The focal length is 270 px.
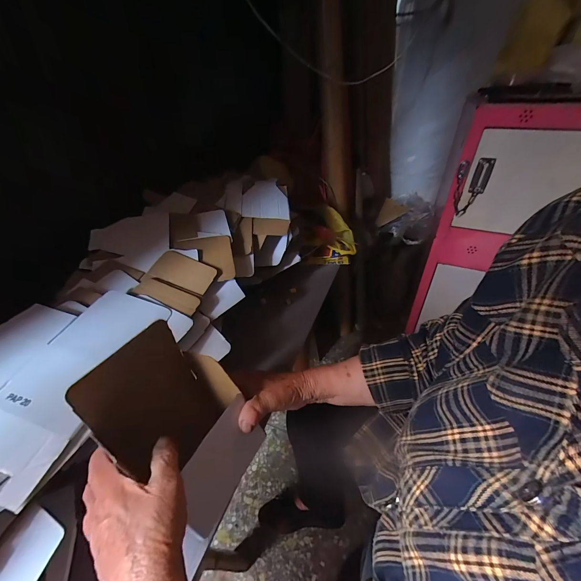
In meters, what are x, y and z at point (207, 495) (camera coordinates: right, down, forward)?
(-0.092, 0.229, 0.306)

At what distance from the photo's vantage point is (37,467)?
0.920 feet

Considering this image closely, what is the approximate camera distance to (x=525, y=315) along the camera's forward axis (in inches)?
7.11

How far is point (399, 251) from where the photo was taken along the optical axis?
3.836ft

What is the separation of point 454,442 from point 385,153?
5.162ft

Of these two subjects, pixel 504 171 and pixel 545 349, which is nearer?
pixel 545 349

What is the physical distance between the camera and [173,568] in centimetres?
19.0

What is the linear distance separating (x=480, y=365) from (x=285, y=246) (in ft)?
1.54

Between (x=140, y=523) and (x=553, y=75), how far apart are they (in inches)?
46.58

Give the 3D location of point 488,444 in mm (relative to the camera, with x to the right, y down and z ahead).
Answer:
(132, 103, 183)

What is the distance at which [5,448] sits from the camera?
0.29 m

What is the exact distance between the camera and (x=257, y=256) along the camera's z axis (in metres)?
0.59

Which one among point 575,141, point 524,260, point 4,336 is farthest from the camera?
point 575,141

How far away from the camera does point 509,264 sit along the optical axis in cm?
20.1

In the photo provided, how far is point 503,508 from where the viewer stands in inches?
5.80

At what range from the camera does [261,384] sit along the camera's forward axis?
347mm

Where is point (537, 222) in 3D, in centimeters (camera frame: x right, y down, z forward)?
(18.5, -5.1, 20.6)

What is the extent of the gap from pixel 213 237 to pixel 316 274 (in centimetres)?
29.2

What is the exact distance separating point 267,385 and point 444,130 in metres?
1.48

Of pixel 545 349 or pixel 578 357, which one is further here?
pixel 545 349

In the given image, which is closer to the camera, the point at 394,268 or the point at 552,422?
the point at 552,422

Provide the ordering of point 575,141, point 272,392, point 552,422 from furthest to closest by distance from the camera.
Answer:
1. point 575,141
2. point 272,392
3. point 552,422

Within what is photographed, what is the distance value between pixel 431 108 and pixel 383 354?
129.3 centimetres
